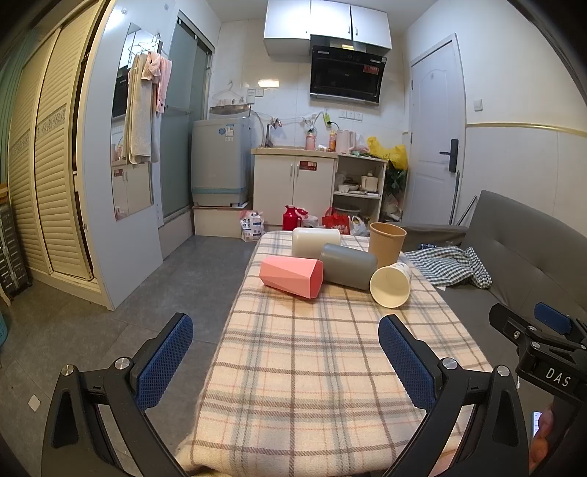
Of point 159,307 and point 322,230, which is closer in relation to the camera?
point 322,230

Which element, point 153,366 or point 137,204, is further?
point 137,204

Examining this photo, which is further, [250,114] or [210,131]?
[250,114]

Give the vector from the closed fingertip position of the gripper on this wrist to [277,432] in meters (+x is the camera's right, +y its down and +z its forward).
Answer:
(-0.007, 0.134, 0.030)

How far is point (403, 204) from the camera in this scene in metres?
2.101

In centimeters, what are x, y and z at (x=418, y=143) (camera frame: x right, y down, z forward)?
(127.2, -103.1, 170.0)

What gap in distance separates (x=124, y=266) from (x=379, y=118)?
8.479 feet

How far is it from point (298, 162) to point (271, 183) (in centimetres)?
30.2

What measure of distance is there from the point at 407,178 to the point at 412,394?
94.81 inches

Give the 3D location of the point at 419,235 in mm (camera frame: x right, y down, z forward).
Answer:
(720, -83, 1055)

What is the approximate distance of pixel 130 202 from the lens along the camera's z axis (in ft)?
3.504

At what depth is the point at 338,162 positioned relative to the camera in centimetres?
199.8

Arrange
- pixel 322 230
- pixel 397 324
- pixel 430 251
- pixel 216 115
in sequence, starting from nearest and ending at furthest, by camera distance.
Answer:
pixel 397 324 → pixel 322 230 → pixel 430 251 → pixel 216 115

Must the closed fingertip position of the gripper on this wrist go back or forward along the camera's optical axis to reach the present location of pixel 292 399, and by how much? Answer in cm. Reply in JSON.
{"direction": "forward", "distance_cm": 6.8}

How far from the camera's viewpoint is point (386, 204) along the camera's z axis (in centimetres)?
211.6

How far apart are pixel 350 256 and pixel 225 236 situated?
70.25 inches

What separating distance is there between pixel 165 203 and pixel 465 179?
2178 millimetres

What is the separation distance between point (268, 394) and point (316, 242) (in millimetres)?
331

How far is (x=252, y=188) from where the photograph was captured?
210.1 cm

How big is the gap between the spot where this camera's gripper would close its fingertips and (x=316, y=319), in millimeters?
210

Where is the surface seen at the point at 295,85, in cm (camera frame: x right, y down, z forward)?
(10.3, -171.2, 187.5)

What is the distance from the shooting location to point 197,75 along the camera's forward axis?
5.167ft

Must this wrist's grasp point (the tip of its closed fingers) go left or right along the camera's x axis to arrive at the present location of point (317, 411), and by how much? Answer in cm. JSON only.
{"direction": "right", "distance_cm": 3.3}

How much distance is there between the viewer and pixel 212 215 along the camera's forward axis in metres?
1.967

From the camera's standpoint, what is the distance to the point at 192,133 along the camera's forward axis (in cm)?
173.9

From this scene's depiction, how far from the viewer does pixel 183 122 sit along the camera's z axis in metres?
1.563

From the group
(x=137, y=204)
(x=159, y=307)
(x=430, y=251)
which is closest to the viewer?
(x=430, y=251)
